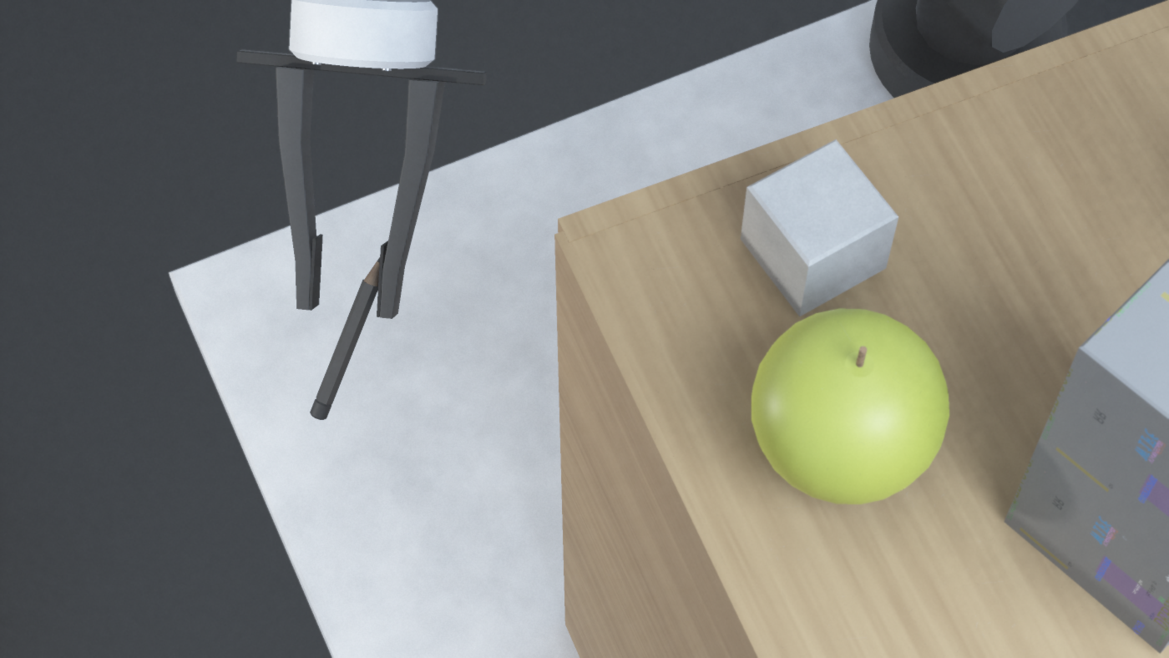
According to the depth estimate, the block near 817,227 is 739 millimeters from the camera.
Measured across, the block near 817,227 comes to 51 millimeters.
